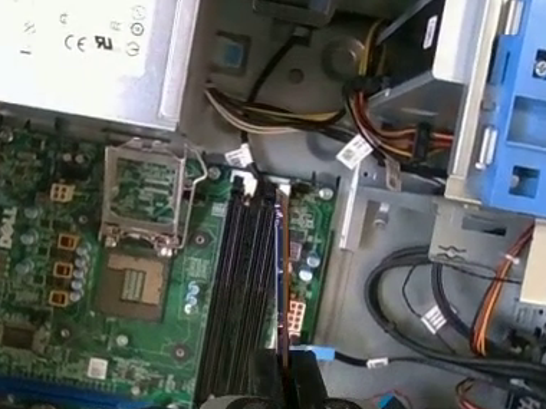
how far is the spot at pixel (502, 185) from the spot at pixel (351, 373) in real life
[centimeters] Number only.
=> 21.2
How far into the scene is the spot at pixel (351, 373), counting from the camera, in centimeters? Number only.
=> 38.6
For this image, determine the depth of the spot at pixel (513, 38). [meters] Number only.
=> 0.218
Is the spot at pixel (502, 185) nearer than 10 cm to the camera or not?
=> no
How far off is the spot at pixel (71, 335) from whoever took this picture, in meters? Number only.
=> 0.359
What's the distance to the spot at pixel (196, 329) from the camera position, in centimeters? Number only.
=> 36.5
